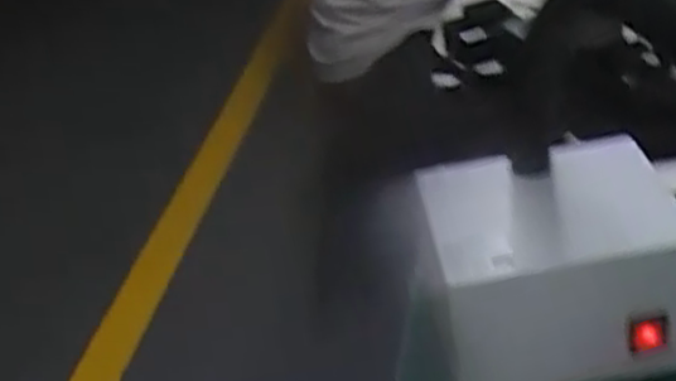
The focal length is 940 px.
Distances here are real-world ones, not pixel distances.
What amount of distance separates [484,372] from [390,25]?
901mm

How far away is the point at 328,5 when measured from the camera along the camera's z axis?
145.0 centimetres

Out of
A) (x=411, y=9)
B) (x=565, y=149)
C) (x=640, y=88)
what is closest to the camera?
(x=565, y=149)

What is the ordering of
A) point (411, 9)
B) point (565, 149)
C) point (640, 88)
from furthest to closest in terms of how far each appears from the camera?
1. point (411, 9)
2. point (640, 88)
3. point (565, 149)

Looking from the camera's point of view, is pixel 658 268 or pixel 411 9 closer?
pixel 658 268

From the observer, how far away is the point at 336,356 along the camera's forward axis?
1641 millimetres

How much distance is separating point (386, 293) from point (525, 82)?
2.191 feet

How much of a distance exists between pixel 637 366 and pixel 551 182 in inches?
5.23

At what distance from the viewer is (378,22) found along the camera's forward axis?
1.414 meters

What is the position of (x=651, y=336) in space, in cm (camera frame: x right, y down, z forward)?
(19.6, 9.1, 58.6)

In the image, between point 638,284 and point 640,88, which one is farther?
point 640,88

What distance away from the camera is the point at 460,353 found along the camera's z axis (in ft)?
1.905

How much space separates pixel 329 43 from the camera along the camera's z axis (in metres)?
1.520

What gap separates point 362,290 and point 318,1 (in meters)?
0.470

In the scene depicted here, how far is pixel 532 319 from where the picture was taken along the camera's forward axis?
57.2 centimetres

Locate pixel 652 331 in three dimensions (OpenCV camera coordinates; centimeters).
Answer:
(19.6, 8.7, 58.4)

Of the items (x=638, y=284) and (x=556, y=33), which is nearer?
(x=638, y=284)

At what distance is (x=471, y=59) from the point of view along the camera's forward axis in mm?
999

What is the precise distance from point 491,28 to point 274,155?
25.98 inches

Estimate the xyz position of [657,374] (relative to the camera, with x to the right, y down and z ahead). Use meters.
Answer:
(0.204, 0.117, 0.598)

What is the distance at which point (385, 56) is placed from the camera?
1.443 m

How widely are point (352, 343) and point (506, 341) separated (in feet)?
3.504

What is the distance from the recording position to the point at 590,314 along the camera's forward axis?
572 millimetres
